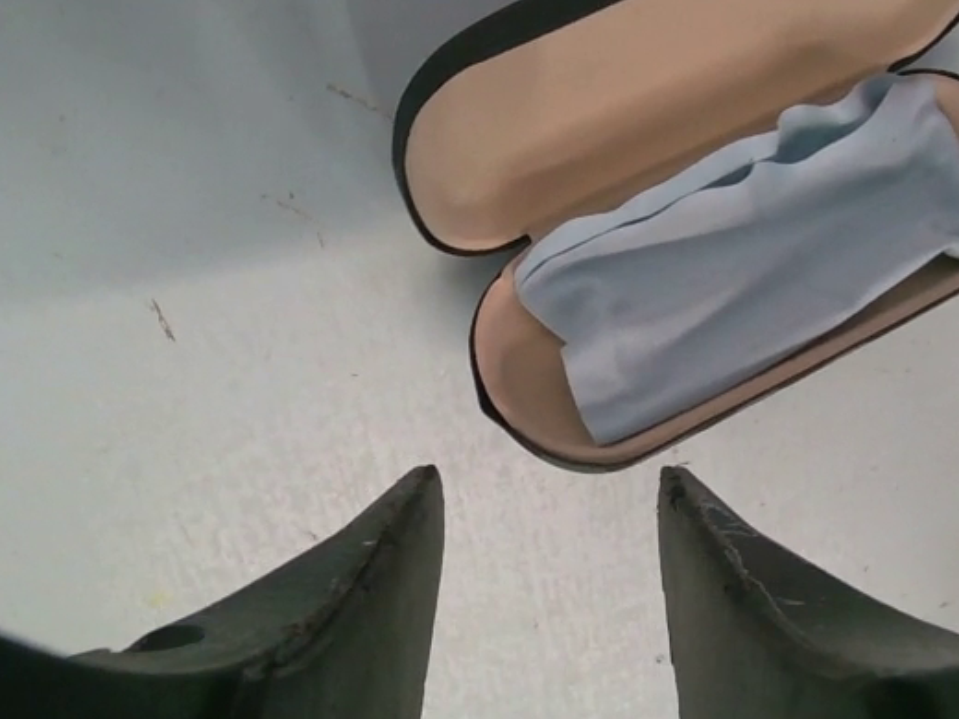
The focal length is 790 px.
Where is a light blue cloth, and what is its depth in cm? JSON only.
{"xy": [686, 284], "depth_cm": 20.1}
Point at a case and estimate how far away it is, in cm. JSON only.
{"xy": [648, 63], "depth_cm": 19.8}
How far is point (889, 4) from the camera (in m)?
0.214
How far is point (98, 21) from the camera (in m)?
0.157
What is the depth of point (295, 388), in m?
0.197
